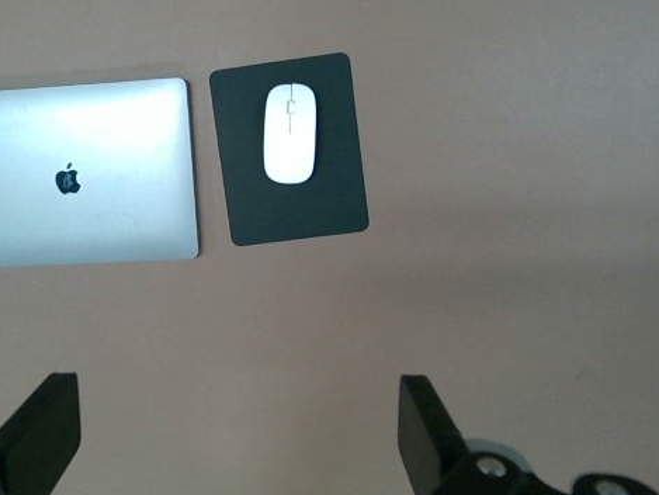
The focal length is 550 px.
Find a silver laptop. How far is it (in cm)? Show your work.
Position in the image: (66, 173)
Opposite edges: (61, 87), (74, 264)
Size in pixels = sqrt((74 - 61)^2 + (264 - 87)^2) = 177 px
Real size ≈ 21.1 cm
Depth = focal length * real size / size in pixels = 550 * 21.1 / 177 = 65.6 cm
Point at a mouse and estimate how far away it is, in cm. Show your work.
Position in the image: (288, 149)
Opposite edges: (288, 183), (292, 84)
Size in pixels = sqrt((292 - 288)^2 + (183 - 84)^2) = 99 px
Real size ≈ 11.3 cm
Depth = focal length * real size / size in pixels = 550 * 11.3 / 99 = 62.8 cm
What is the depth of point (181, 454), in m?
0.683
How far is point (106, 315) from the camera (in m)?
0.669
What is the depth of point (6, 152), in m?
0.647
